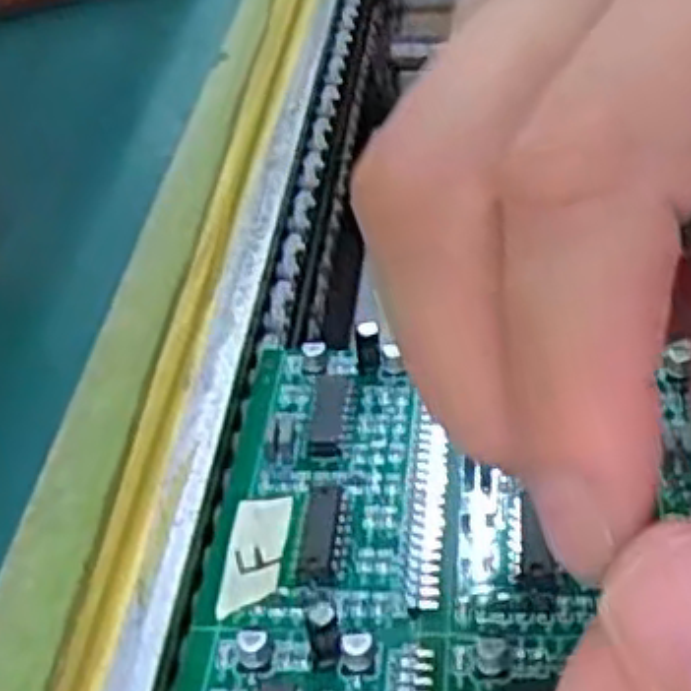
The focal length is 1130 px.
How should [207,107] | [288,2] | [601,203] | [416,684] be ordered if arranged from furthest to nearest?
1. [288,2]
2. [207,107]
3. [416,684]
4. [601,203]

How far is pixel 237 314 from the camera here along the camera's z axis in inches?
9.76

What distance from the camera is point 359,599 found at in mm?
197

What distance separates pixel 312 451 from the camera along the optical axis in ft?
0.73

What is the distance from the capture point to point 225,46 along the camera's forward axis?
0.33 m

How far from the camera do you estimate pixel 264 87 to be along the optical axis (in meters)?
0.32

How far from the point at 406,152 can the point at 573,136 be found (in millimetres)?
21

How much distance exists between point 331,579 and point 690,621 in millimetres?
99

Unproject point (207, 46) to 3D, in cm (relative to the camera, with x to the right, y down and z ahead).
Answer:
(-3.9, -8.6, 32.6)

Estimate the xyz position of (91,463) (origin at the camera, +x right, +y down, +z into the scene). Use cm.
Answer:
(-4.4, 2.0, 20.7)

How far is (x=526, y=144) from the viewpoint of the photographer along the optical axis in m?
0.12

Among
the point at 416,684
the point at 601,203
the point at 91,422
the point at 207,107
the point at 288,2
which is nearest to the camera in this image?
the point at 601,203

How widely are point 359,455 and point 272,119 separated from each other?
0.393 ft

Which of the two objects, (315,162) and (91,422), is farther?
(315,162)

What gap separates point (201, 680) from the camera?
190 millimetres

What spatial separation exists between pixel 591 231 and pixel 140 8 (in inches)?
11.32

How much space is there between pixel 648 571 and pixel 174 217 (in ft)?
0.57

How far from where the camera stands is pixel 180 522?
207mm

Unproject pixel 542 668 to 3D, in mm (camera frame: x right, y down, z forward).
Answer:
(32, 52, 184)

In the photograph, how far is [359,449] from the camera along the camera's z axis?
223mm

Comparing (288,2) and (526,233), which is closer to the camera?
(526,233)

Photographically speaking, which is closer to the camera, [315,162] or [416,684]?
[416,684]

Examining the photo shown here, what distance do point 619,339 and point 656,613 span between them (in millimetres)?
27
